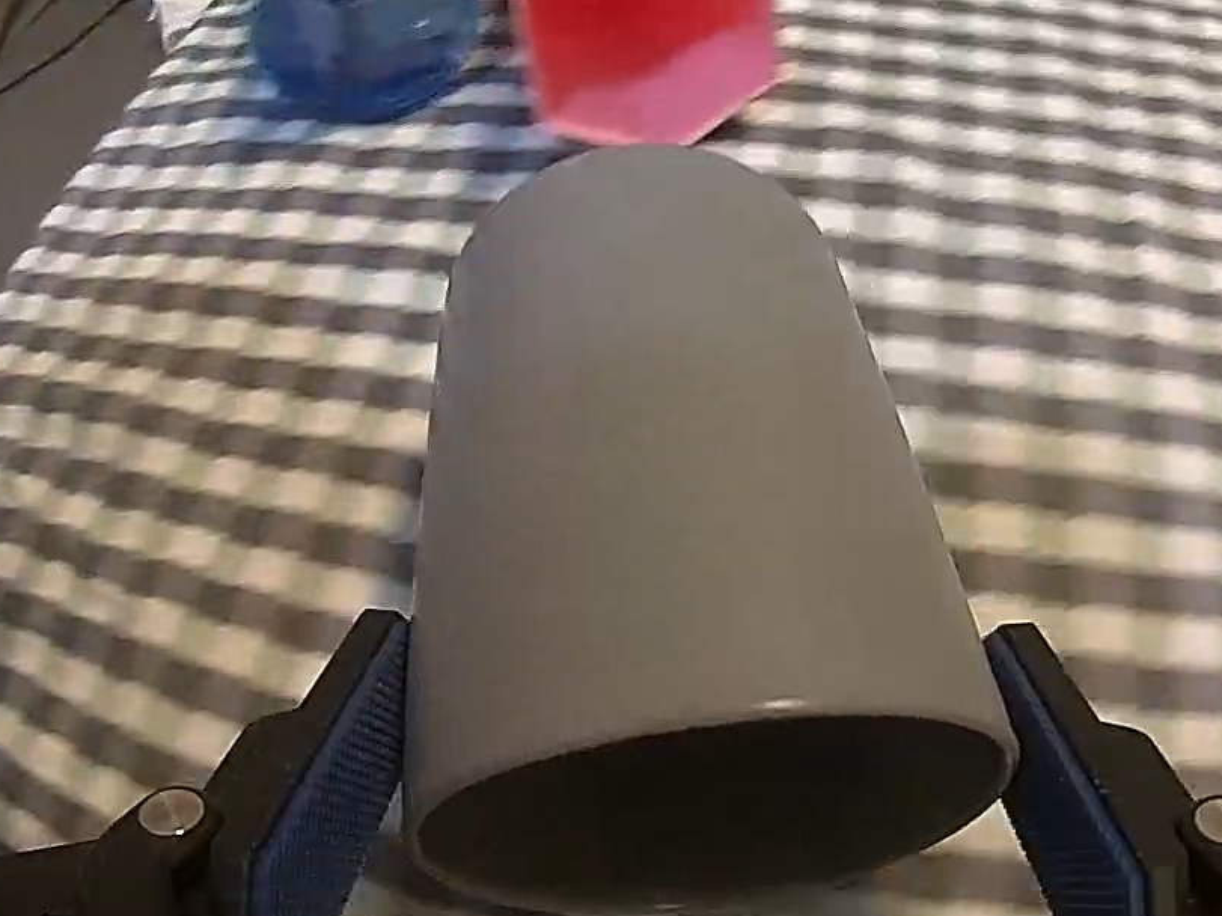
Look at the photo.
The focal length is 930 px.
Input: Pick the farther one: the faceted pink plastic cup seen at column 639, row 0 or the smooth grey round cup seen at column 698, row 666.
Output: the faceted pink plastic cup
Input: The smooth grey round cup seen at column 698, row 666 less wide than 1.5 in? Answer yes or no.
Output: no
